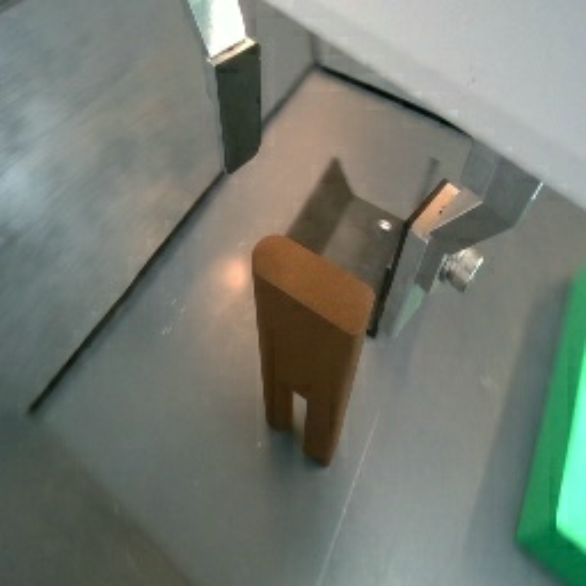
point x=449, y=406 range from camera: 12.0in
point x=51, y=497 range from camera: 9.5in
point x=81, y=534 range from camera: 9.1in
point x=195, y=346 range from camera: 13.0in
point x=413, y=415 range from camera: 11.9in
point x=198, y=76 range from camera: 16.4in
